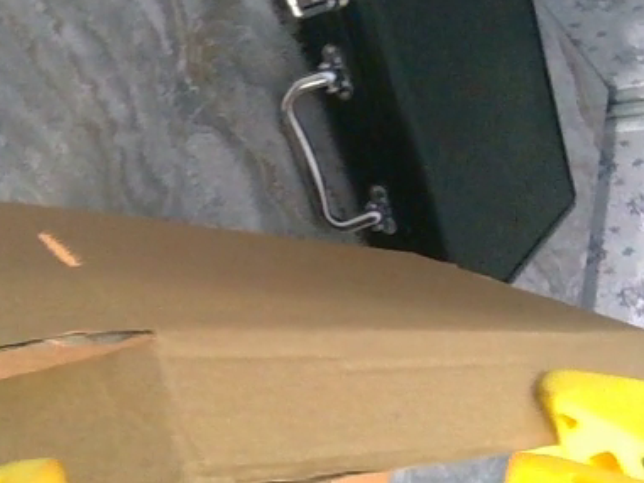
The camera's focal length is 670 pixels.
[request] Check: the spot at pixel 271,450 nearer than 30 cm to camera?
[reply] yes
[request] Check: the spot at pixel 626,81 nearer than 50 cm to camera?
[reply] no
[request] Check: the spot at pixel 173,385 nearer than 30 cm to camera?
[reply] yes
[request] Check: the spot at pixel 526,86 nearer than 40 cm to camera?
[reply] no
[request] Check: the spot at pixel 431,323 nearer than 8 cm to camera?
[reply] no
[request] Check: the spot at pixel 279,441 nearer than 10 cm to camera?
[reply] no
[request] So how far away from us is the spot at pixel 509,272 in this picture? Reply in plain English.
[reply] Around 49.4 cm.
